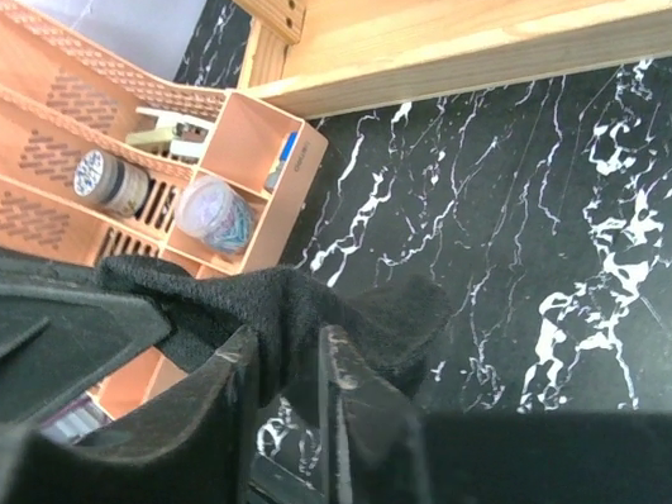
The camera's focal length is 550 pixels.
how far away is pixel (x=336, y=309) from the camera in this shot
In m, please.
0.176 m.
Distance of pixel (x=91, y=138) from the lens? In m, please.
0.653 m.
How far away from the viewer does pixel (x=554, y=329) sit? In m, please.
0.389 m.
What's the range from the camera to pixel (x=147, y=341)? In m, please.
0.162 m.
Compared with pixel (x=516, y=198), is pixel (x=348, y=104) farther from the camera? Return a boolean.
True
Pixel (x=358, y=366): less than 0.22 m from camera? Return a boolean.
True
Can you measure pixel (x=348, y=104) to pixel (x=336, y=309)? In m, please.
0.403 m.
